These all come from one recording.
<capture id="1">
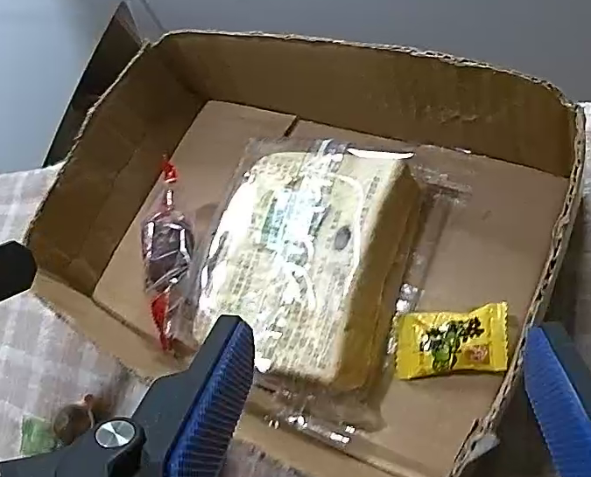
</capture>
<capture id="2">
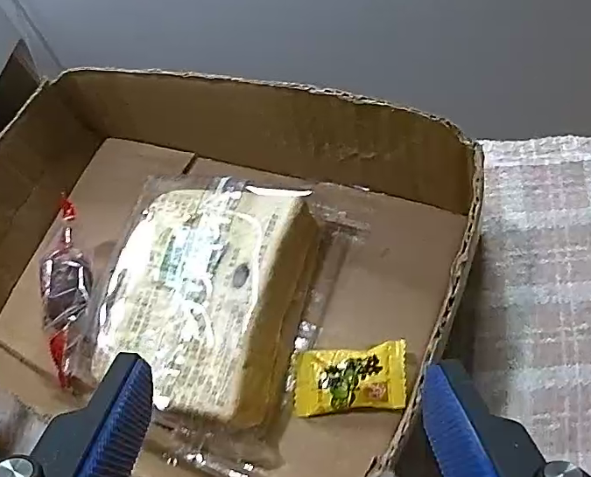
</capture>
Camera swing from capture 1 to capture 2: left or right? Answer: Right
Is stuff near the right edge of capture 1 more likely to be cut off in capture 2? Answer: No
